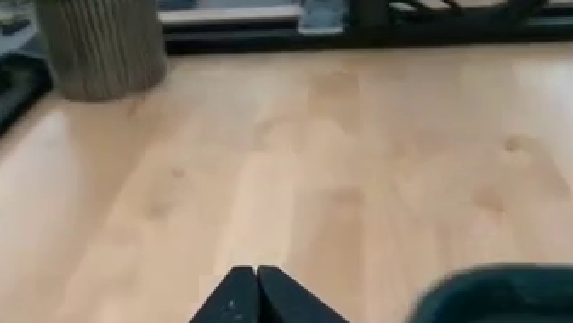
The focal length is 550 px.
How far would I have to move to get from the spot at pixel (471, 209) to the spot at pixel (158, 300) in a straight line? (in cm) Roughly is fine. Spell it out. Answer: Twenty-two centimetres
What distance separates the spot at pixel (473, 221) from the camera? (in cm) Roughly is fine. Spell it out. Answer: Thirty-nine centimetres
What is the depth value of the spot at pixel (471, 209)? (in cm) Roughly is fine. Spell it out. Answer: Forty centimetres
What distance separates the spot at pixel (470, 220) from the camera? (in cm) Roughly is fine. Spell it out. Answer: Thirty-nine centimetres
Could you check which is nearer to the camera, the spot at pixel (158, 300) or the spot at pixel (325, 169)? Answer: The spot at pixel (158, 300)
